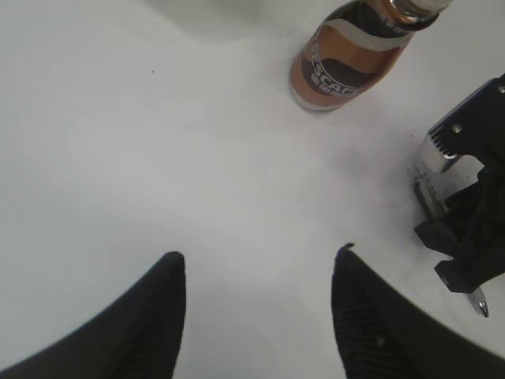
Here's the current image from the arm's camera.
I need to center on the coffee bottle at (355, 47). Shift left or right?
Right.
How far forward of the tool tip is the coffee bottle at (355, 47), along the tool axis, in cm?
Roughly 15.3cm.
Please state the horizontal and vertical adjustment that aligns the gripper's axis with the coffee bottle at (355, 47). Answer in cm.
6.0cm to the right and 6.0cm up.
